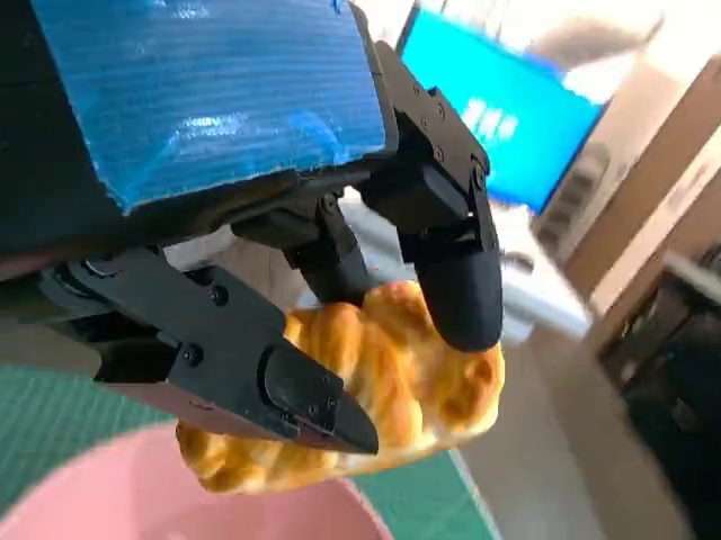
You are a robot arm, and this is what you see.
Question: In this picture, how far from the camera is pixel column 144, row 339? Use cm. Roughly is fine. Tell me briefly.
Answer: Pixel column 144, row 339 is at a depth of 8 cm.

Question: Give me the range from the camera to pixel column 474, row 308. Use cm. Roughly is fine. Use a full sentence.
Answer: Pixel column 474, row 308 appears at a camera distance of 13 cm.

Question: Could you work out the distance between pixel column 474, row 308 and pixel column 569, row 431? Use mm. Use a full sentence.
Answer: Measured point to point, pixel column 474, row 308 and pixel column 569, row 431 are 2252 mm apart.

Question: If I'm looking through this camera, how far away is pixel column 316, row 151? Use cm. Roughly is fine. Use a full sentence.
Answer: The range from the camera to pixel column 316, row 151 is 7 cm.

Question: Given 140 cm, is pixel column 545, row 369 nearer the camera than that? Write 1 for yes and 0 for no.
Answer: 0

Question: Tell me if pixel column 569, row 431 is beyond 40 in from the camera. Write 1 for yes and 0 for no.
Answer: 1

